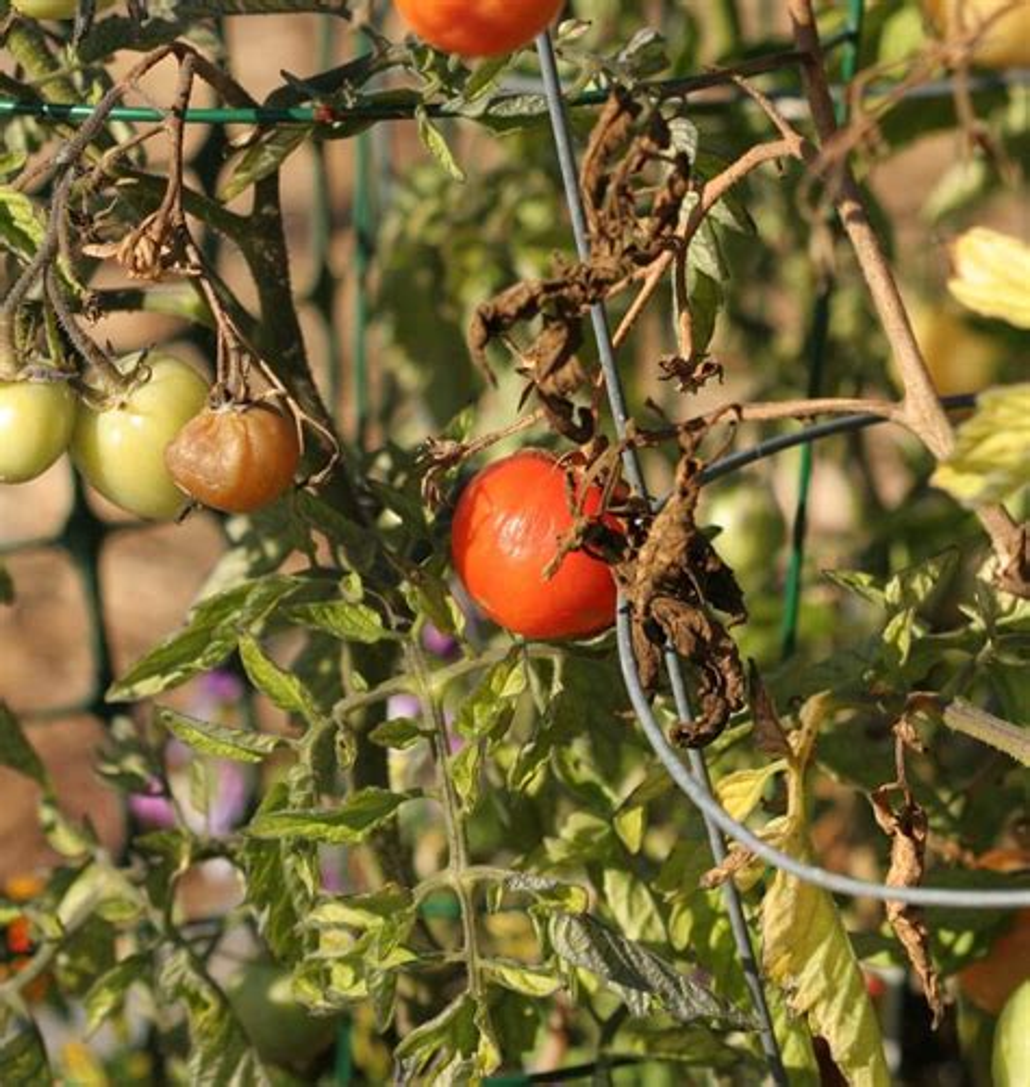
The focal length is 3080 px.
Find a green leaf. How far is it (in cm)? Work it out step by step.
Position in the image: (637, 972)
Opposite edges: (550, 925), (750, 1027)
Apparent size = sqrt((750 - 550)**2 + (1027 - 925)**2) = 225 px
Actual size ~ 7.5 cm
Distance from the camera = focal length * actual size / apparent size = 3080 * 7.5 / 225 = 102.7 cm
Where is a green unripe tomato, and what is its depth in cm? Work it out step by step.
Position in the image: (140, 440)
Opposite edges: (114, 501), (174, 359)
Apparent size = sqrt((174 - 114)**2 + (501 - 359)**2) = 154 px
Actual size ~ 5.2 cm
Distance from the camera = focal length * actual size / apparent size = 3080 * 5.2 / 154 = 104.0 cm
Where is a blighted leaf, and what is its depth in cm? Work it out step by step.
Position in the image: (909, 875)
Opposite edges: (896, 727), (935, 1027)
Apparent size = sqrt((935 - 896)**2 + (1027 - 727)**2) = 303 px
Actual size ~ 9.9 cm
Distance from the camera = focal length * actual size / apparent size = 3080 * 9.9 / 303 = 100.6 cm
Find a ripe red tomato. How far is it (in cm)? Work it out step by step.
Position in the image: (526, 546)
Opposite edges: (487, 468), (572, 635)
Apparent size = sqrt((572 - 487)**2 + (635 - 468)**2) = 187 px
Actual size ~ 6.3 cm
Distance from the camera = focal length * actual size / apparent size = 3080 * 6.3 / 187 = 103.8 cm
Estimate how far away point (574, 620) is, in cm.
103.8
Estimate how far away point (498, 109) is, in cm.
105.2
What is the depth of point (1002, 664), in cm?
107.5
